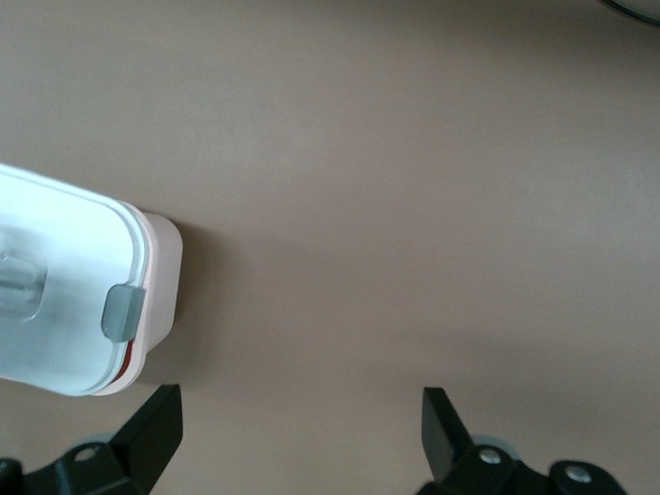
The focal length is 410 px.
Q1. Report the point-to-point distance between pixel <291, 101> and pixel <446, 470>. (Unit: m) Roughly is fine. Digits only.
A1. 0.54

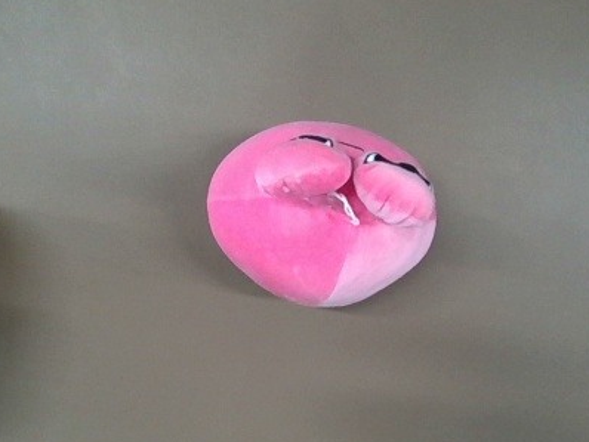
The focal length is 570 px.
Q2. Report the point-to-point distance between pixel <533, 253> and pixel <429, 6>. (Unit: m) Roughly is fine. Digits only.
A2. 0.24

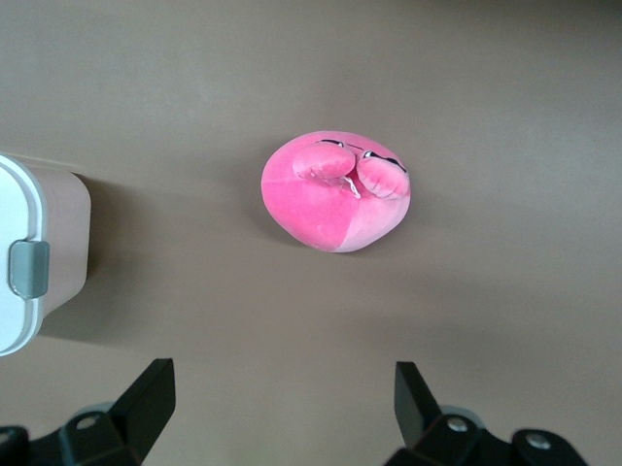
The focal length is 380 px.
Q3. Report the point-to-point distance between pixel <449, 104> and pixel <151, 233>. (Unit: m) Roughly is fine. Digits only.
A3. 0.46

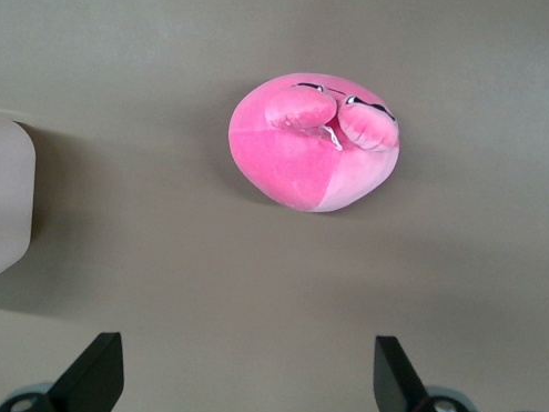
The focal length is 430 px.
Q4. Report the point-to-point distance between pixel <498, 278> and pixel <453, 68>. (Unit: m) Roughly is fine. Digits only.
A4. 0.28

